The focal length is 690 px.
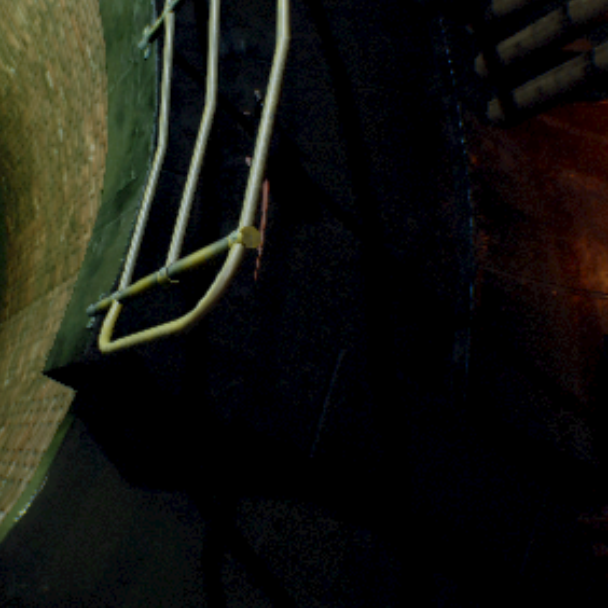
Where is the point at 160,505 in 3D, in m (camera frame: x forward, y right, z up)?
(3.32, -0.70, -0.93)

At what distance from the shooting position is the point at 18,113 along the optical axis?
6.50 m

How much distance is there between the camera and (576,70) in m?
4.01

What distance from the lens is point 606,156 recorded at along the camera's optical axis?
15.6 ft

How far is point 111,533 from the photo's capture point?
10.5 feet

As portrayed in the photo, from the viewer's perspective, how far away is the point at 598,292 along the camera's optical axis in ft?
14.9

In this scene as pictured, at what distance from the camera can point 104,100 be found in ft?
15.8

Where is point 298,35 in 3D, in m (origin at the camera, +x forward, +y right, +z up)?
(3.87, -0.04, 1.55)

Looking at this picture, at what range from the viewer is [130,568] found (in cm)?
319

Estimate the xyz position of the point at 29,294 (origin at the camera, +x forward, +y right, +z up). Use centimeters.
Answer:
(628, -264, 9)

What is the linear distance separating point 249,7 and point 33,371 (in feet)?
10.4

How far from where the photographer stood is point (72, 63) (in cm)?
523

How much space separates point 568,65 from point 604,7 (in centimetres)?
34

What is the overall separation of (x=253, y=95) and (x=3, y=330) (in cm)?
465

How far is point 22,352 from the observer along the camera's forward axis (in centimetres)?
574
